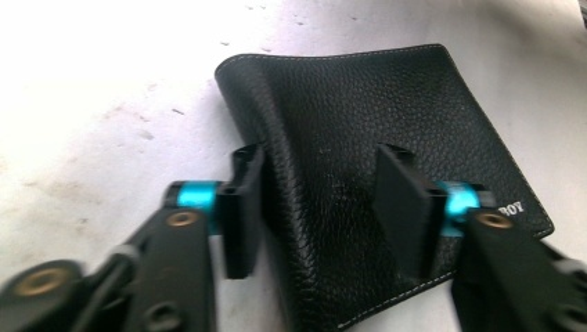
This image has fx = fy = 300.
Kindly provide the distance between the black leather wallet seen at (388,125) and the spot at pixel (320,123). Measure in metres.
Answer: 0.025 metres
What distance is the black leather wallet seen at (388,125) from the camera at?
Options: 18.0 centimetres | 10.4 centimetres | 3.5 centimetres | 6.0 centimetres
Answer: 10.4 centimetres
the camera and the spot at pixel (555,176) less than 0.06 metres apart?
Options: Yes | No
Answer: No
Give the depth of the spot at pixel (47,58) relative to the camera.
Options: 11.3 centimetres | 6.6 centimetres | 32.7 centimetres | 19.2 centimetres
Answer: 11.3 centimetres
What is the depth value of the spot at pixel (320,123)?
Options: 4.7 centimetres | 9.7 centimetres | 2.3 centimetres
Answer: 9.7 centimetres
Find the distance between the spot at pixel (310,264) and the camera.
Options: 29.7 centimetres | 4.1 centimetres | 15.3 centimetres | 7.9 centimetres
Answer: 7.9 centimetres
